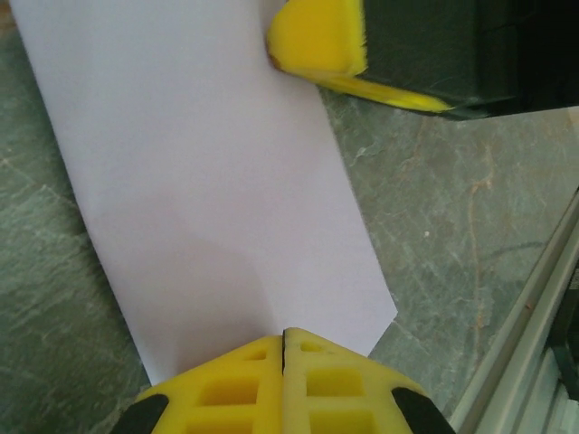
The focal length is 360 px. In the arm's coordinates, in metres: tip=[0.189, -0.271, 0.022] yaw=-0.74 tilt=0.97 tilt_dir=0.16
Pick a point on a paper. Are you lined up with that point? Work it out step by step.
Paper: pixel (215, 199)
Going straight down, the gripper lands at: (258, 345)
Error right in the image ≈ -0.017 m
Error up in the image ≈ 0.041 m
Image right, in the arm's axes = (cos(yaw), sin(yaw)) = (cos(-0.74), sin(-0.74)) = (0.738, -0.674)
Image up, in the arm's axes = (-sin(yaw), cos(yaw)) = (0.674, 0.738)
Move = error right × image right + error up × image up = -0.017 × (0.738, -0.674) + 0.041 × (0.674, 0.738) = (0.015, 0.042) m
Target = tip + move = (0.189, -0.271) + (0.015, 0.042) = (0.204, -0.229) m
Distance to move = √(0.015² + 0.042²) = 0.045 m
Lined up (within 0.02 m)? 0.045 ≥ 0.02, so no
